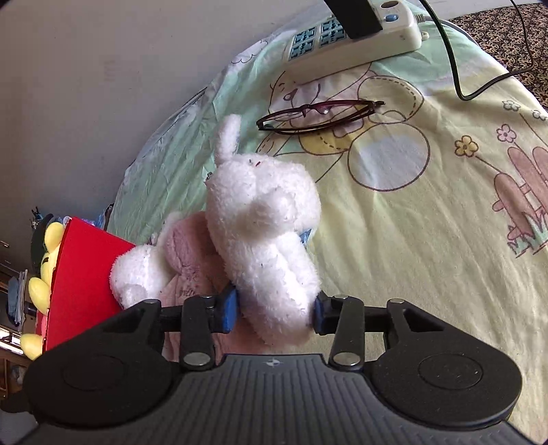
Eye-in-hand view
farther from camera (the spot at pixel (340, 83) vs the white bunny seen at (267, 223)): spot at pixel (340, 83)
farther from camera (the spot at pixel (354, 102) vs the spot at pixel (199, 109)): spot at pixel (199, 109)
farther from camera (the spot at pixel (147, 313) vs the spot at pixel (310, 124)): spot at pixel (310, 124)
